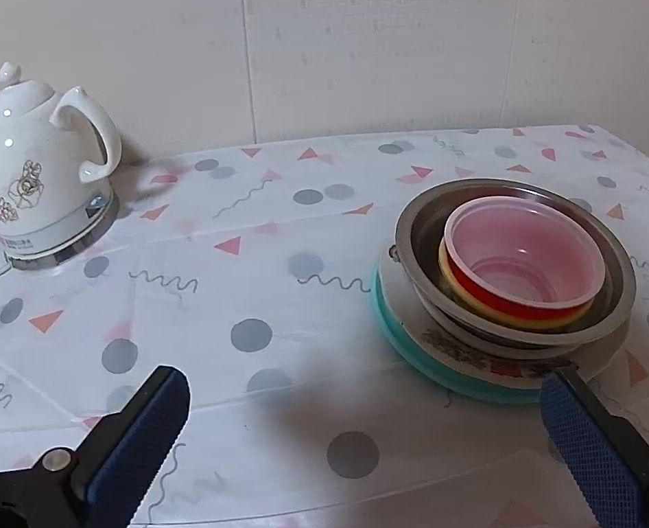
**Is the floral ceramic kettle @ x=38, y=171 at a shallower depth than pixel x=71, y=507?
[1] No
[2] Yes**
1

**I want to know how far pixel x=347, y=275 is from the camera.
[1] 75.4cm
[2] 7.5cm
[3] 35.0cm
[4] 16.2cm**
3

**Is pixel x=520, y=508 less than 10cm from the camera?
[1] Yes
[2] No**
2

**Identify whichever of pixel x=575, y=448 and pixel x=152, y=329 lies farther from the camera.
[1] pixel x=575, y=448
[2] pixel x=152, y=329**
2

